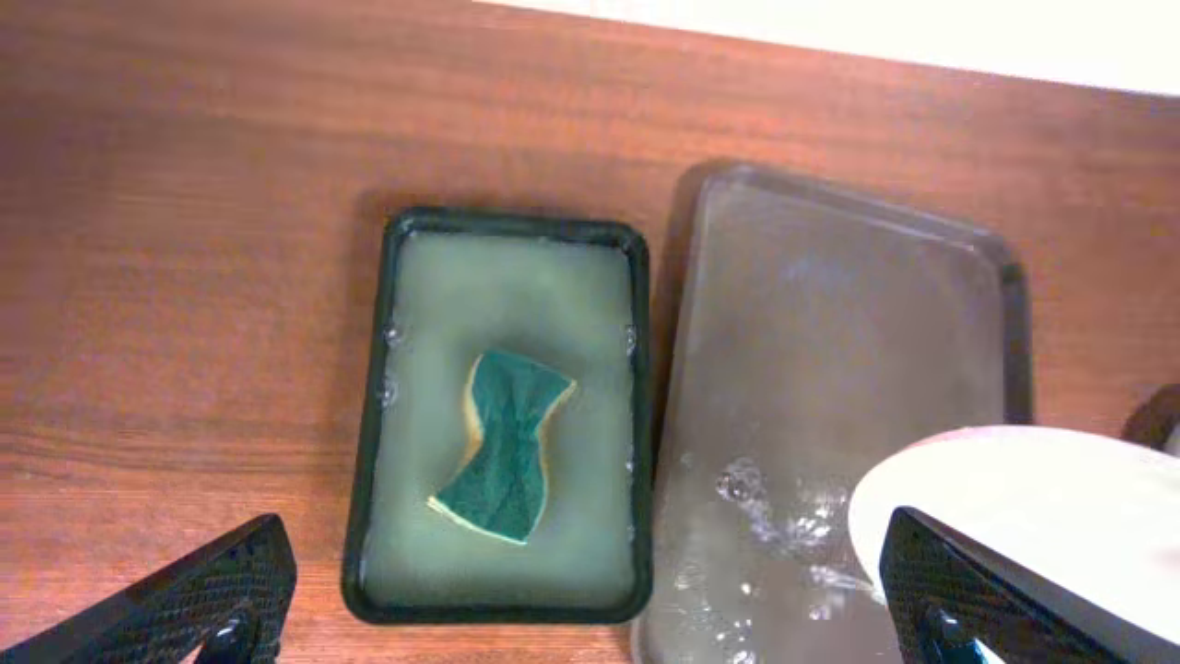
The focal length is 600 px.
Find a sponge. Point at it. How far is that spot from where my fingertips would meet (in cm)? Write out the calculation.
Where the fingertips would meet: pixel (585, 545), depth ≈ 9.5 cm
Sponge: pixel (493, 497), depth ≈ 38.0 cm
Ahead = object depth - fingertip depth = 38.0 - 9.5 = 28.5 cm
Right of the fingertips ≈ -6.1 cm
Down from the fingertips ≈ 7.0 cm
Straight-line distance = √(ahead² + right² + down²) = √(28.5² + (-6.1)² + 7.0²) = 30.0 cm
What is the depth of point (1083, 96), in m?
0.623
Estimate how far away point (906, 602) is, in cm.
8.8
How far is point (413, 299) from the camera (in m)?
0.431
